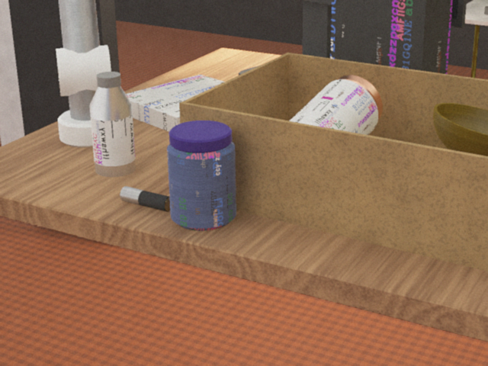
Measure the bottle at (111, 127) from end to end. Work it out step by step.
Actual size ≈ 13.4 cm
Opposite edges: (108, 71), (115, 176)
Size in pixels = √((115 − 108)² + (176 − 71)²) = 105 px
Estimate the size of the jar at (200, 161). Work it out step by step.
Actual size ≈ 12.4 cm
Opposite edges: (199, 120), (204, 231)
Size in pixels = √((204 − 199)² + (231 − 120)²) = 111 px
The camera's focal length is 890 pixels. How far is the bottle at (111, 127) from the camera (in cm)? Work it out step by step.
Distance from the camera = focal length × actual size / size in pixels = 890 × 13.4 / 105 = 113.6 cm
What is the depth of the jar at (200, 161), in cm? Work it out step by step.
Distance from the camera = focal length × actual size / size in pixels = 890 × 12.4 / 111 = 99.4 cm
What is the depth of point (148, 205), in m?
1.043
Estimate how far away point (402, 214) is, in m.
0.925
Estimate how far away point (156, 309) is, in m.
2.219
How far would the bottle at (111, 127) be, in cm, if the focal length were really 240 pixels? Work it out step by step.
Distance from the camera = focal length × actual size / size in pixels = 240 × 13.4 / 105 = 30.6 cm
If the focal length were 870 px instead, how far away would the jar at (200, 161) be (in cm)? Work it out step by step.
Distance from the camera = focal length × actual size / size in pixels = 870 × 12.4 / 111 = 97.2 cm
